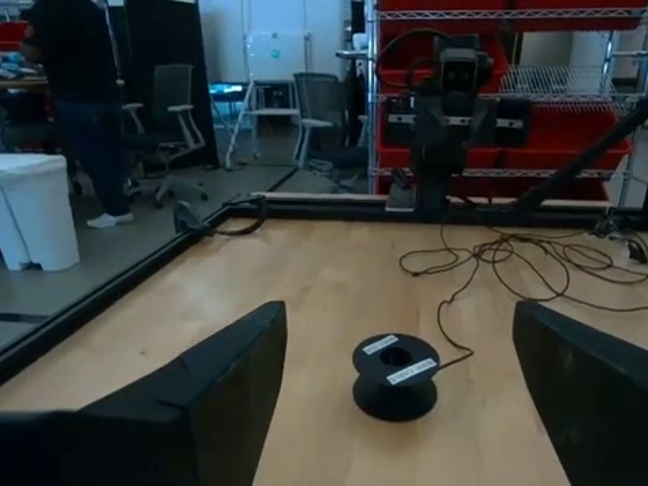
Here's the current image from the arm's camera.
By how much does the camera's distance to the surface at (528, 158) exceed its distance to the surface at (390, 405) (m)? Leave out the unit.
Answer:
1.59
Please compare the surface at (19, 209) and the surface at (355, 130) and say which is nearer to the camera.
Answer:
surface at (19, 209)
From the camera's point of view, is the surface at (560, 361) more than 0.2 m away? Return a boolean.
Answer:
false
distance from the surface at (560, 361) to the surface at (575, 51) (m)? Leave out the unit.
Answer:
2.90
